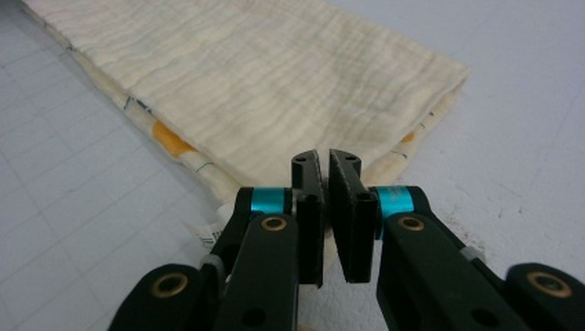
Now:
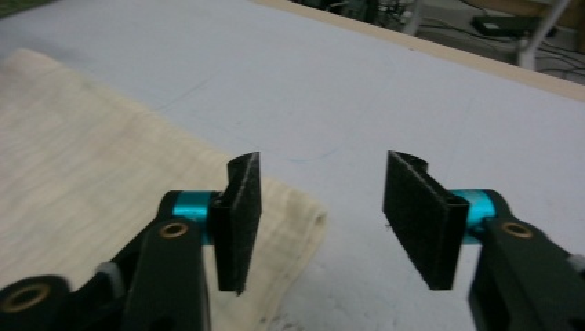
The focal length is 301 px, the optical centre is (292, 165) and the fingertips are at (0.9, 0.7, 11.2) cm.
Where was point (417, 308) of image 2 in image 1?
[547, 201]
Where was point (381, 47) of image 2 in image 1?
out of view
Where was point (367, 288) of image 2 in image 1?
[490, 177]
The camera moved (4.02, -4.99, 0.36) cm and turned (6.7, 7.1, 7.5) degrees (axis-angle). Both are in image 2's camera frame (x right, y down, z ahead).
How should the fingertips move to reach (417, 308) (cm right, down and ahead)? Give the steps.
Same point in image 1: (547, 201)
Lens distortion: small
Without the rotation = (547, 201) rotated by (-6.7, -7.1, -7.5) degrees = (496, 203)
Disparity in y = 203 − 308 = -105 px
Pixels from centre = 203 − 165 = 38 px
Depth = (focal length × move down − pixels from centre × move ahead) / disparity = (301 × (-4.99) − 38 × 0.36) / (-105) = (-1501.99 − 13.68) / (-105) = -1515.67 / (-105) = 14.4 cm
Right of the camera = (x − centre x) × depth / focal length = (417 − 292) × 14.4 / 301 = 6.0 cm
Down from the camera = (y − centre y) × depth / focal length = (308 − 165) × 14.4 / 301 = 6.8 cm
Offset = (right, down, depth) − fingertips = (6.0, 6.8, 14.4) − (0.9, 0.7, 11.2) = (5.1, 6.1, 3.2) cm
Between the fingers? no
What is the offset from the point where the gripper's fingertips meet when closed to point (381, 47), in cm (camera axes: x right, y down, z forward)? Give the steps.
Same point in image 1: out of view, so can't triangulate
Depth by eye ≈ 30.9 cm
Right of the camera = (x − centre x) × depth / focal length = (381 − 292) × 30.9 / 301 = 9.1 cm
Down from the camera = (y − centre y) × depth / focal length = (47 − 165) × 30.9 / 301 = -12.1 cm
Offset = (right, down, depth) − fingertips = (9.1, -12.1, 30.9) − (0.9, 0.7, 11.2) = (8.2, -12.8, 19.7) cm
Between the fingers? no
